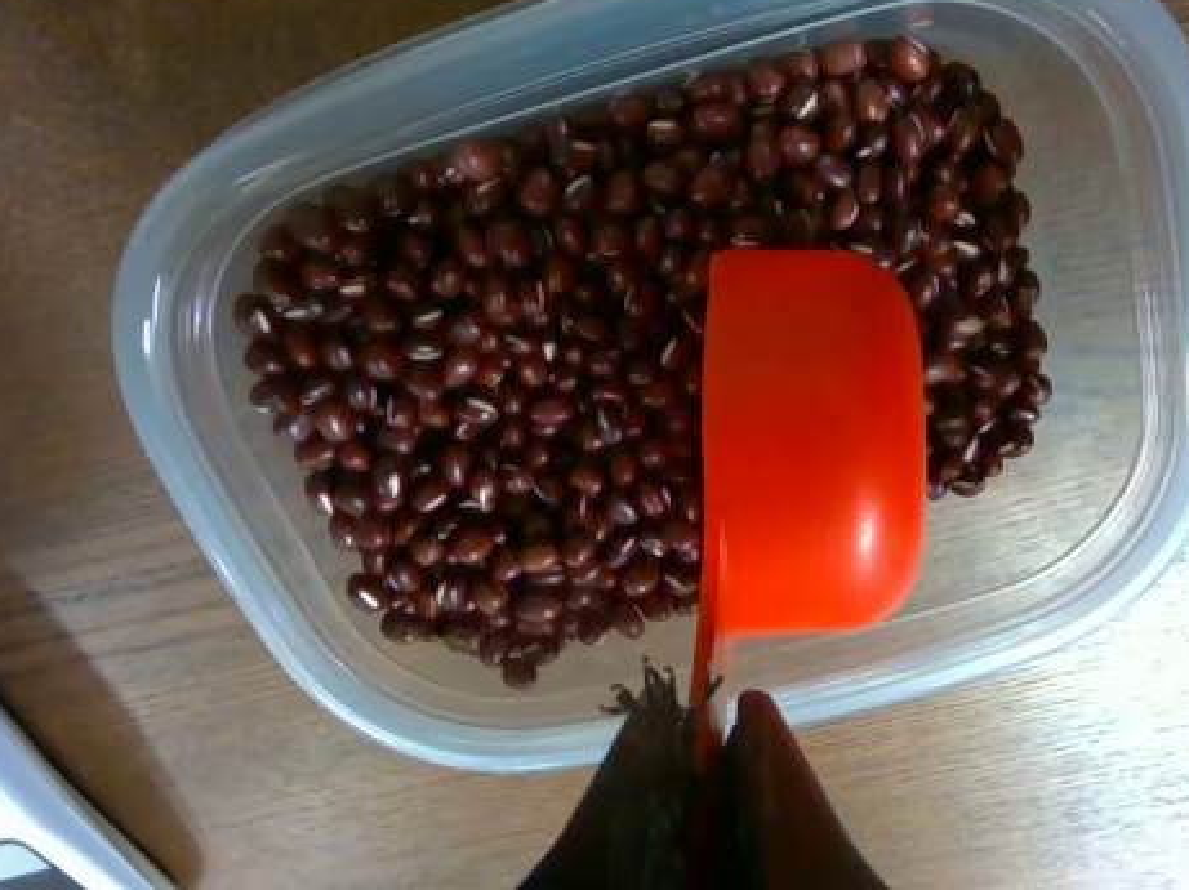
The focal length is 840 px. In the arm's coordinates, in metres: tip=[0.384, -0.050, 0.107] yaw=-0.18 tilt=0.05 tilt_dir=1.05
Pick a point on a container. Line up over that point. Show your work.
Container: at (1051, 550)
Spot straight below the gripper: (717, 635)
Gap right in the picture ~ 0.089 m
Gap up in the picture ~ -0.046 m, ignoring height (the point only appears above the landing spot because of the viewpoint)
Picture right, in the arm's axes = (cos(yaw), sin(yaw)) = (cos(-0.18), sin(-0.18)) = (0.984, -0.179)
Picture up, in the arm's axes = (-sin(yaw), cos(yaw)) = (0.179, 0.984)
Move = gap right * picture right + gap up * picture up = 0.089 * (0.984, -0.179) + (-0.046) * (0.179, 0.984) = (0.079, -0.061) m
Target = tip + move = (0.384, -0.050) + (0.079, -0.061) = (0.463, -0.111) m
Distance to move = sqrt(0.079**2 + (-0.061)**2) = 0.100 m
Lined up before moving (within 0.02 m)? 0.100 >= 0.02, so no
